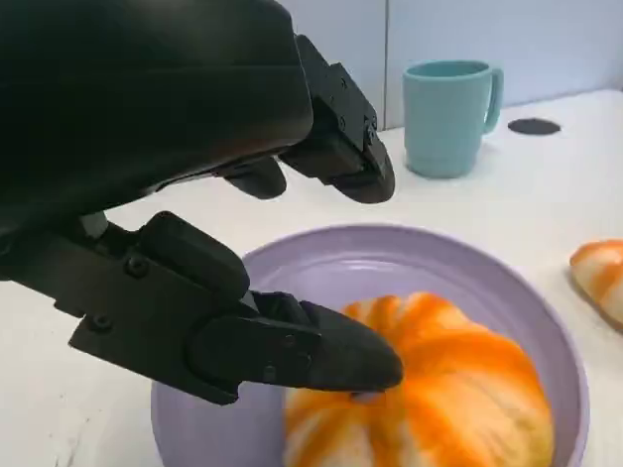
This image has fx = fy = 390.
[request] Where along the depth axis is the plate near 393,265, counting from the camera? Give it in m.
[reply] 0.282 m
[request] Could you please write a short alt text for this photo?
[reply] A black gripper reaches over an orange and white bread-like item on a purple plate, with a blue-green mug behind.
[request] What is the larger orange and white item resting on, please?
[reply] On a purple plate.
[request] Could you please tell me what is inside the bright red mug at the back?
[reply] The mug is actually light blue-green, and its contents aren't visible.
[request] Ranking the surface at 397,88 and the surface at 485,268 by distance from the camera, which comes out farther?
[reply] The surface at 397,88
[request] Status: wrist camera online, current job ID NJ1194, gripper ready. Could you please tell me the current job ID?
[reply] NJ1194
